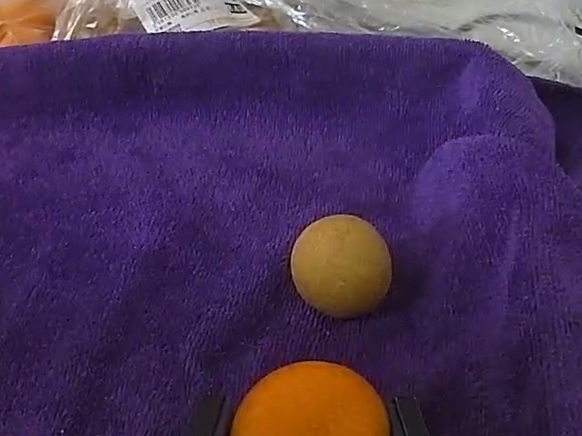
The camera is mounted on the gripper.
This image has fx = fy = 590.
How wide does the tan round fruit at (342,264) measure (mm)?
about 26 mm

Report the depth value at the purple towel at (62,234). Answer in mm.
about 181 mm

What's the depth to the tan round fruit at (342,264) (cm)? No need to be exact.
about 14 cm

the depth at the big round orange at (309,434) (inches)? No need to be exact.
about 4 in

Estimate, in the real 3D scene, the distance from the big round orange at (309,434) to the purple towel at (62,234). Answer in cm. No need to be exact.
about 12 cm

